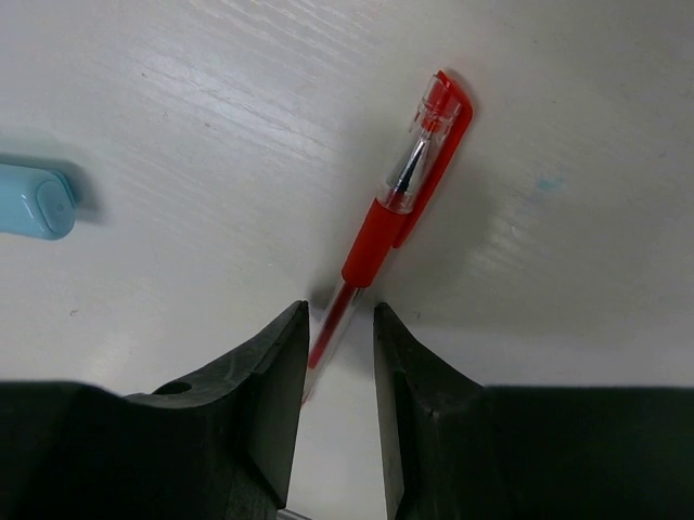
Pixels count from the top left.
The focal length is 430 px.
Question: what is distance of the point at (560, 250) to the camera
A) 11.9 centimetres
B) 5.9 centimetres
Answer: A)

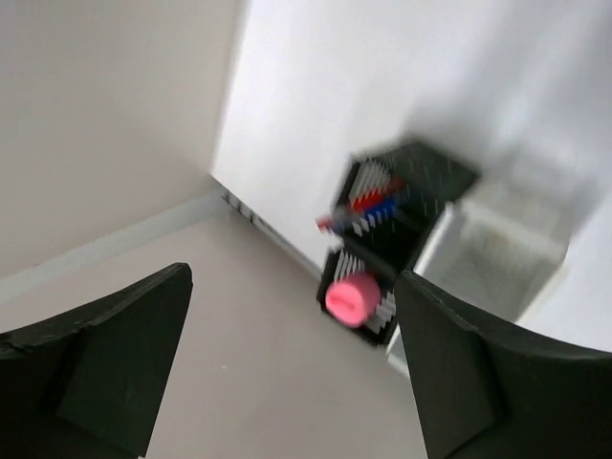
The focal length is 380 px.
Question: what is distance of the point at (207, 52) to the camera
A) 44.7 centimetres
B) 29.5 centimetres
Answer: A)

